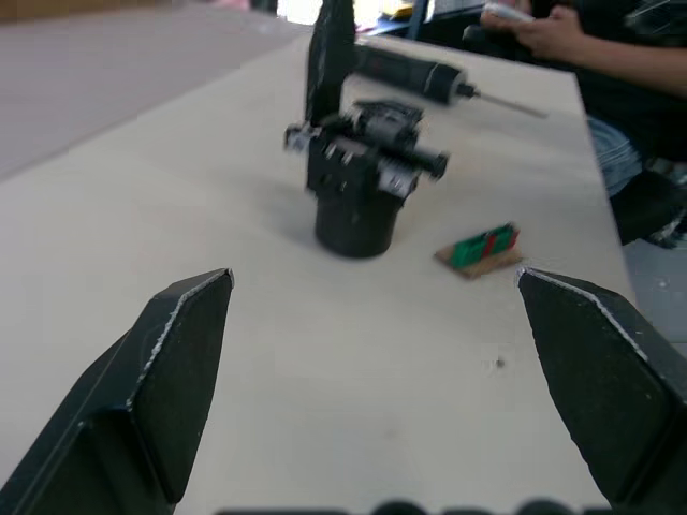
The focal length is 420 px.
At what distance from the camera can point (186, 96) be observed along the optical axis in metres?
0.39

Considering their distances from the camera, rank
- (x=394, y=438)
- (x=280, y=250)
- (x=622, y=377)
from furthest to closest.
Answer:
(x=280, y=250) → (x=394, y=438) → (x=622, y=377)

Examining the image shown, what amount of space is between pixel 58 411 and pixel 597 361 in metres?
0.08

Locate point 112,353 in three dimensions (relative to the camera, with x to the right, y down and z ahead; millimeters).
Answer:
(-36, 16, 66)

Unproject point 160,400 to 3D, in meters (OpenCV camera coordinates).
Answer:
(-0.028, 0.023, 0.064)

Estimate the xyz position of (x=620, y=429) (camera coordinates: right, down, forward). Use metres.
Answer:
(0.044, 0.029, 0.068)

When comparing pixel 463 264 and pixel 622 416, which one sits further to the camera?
pixel 463 264

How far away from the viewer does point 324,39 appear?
214 mm

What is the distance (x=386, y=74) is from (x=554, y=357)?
0.45 m

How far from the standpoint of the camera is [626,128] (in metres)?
0.90

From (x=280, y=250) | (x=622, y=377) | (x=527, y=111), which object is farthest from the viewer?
(x=527, y=111)

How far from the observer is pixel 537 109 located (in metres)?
0.48

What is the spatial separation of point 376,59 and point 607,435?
481 mm

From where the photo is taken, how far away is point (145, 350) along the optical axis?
6.5cm

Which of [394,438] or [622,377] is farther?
[394,438]

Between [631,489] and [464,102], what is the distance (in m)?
0.46

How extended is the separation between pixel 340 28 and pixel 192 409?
0.20 m

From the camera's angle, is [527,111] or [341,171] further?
[527,111]

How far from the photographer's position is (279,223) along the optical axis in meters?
0.26

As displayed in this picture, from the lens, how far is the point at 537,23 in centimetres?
85.9

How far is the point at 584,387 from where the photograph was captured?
0.253 feet

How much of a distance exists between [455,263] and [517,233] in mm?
50

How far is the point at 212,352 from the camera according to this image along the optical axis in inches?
3.46
